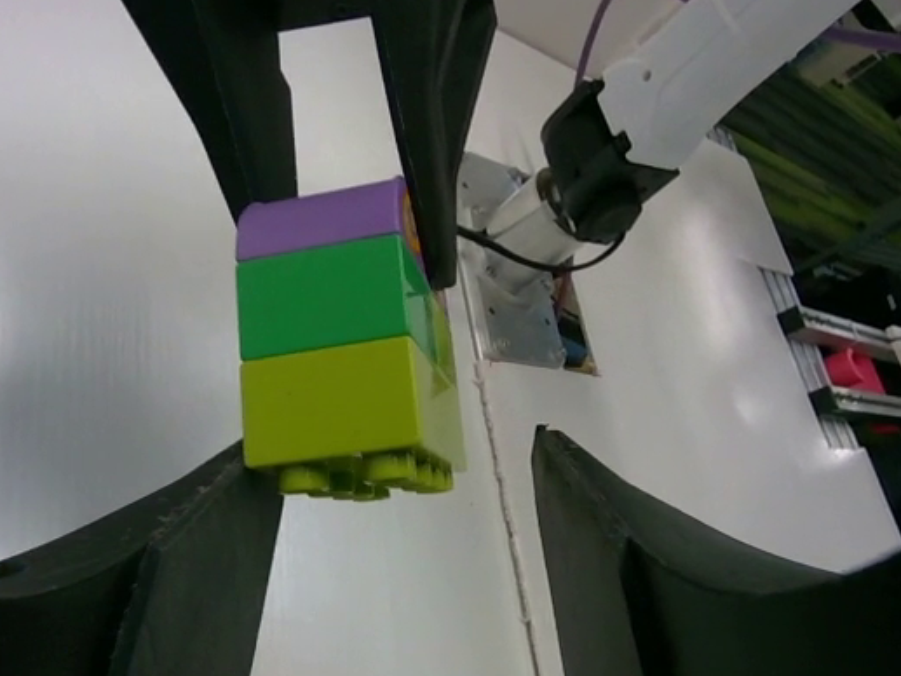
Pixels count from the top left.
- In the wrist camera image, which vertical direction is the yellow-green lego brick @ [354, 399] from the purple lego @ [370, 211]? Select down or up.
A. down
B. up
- A.
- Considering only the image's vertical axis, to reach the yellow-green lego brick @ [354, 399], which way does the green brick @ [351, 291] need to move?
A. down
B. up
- A.
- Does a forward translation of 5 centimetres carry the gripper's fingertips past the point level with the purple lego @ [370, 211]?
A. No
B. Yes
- B.
